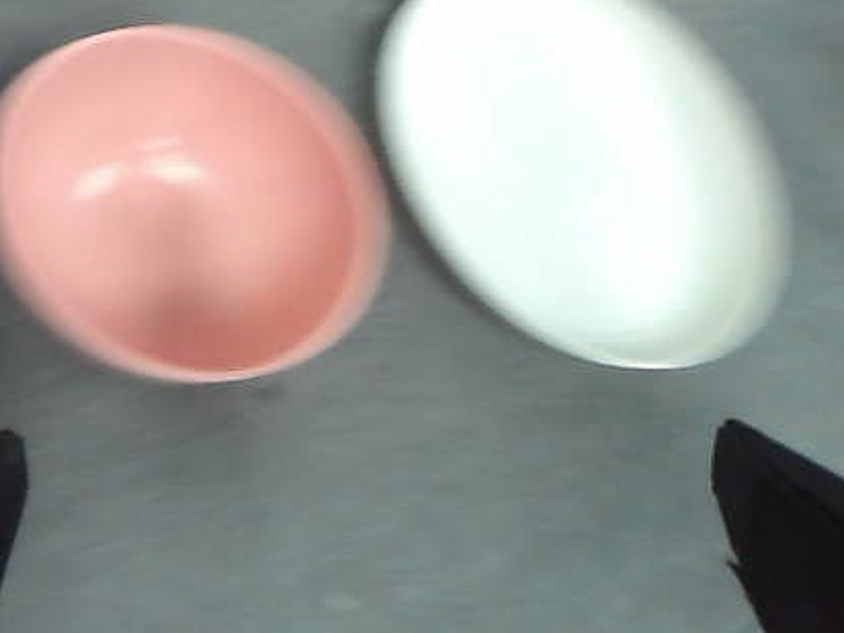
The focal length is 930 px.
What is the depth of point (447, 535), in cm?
34.0
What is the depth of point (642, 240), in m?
0.428
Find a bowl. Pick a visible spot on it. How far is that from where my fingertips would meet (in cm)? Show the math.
Where the fingertips would meet: at (381, 452), depth ≈ 12.3 cm
Bowl: at (179, 203), depth ≈ 33.5 cm
Ahead = object depth - fingertip depth = 33.5 - 12.3 = 21.2 cm
Right of the fingertips ≈ -7.1 cm
Down from the fingertips ≈ -3.9 cm
Total distance = sqrt(ahead^2 + right^2 + down^2) = sqrt(21.2^2 + (-7.1)^2 + (-3.9)^2) = 22.7 cm
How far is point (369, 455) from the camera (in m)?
0.340
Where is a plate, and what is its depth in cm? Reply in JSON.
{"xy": [584, 156], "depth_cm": 43.4}
